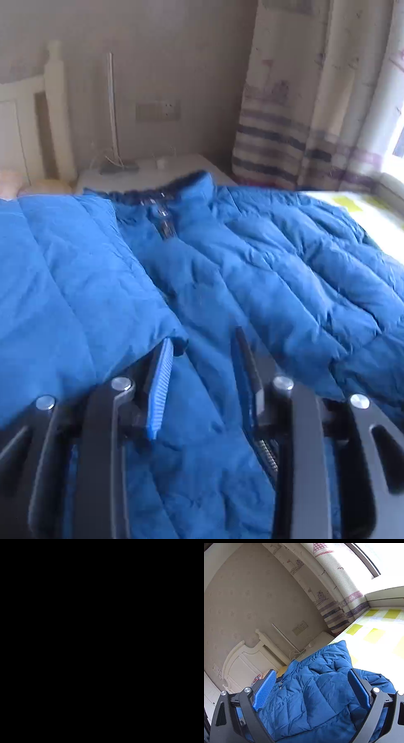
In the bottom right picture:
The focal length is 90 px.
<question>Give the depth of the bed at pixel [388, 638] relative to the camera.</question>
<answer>about 15.5 cm</answer>
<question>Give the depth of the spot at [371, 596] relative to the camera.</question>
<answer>about 28.3 cm</answer>
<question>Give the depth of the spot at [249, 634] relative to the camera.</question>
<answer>about 106.8 cm</answer>
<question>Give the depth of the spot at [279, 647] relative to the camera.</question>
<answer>about 112.2 cm</answer>
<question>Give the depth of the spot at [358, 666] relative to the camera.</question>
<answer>about 18.1 cm</answer>
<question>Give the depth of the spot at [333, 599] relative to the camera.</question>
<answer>about 66.0 cm</answer>
